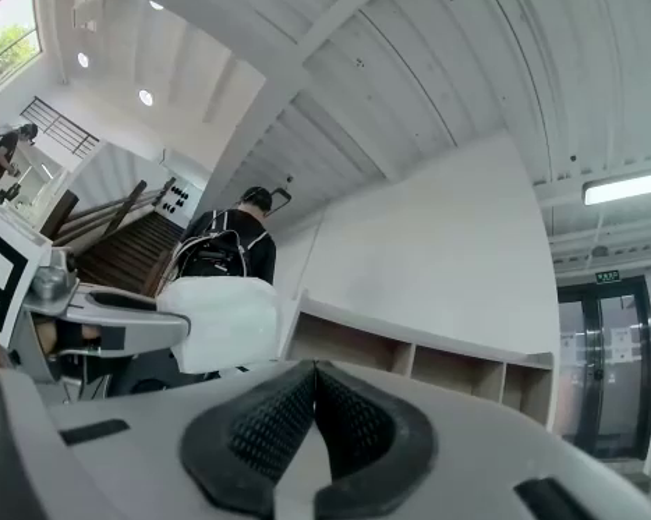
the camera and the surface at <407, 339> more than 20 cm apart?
yes
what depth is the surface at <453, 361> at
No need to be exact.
59 cm from the camera.
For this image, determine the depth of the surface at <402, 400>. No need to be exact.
Looks like 7 cm.
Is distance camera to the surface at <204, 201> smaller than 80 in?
no
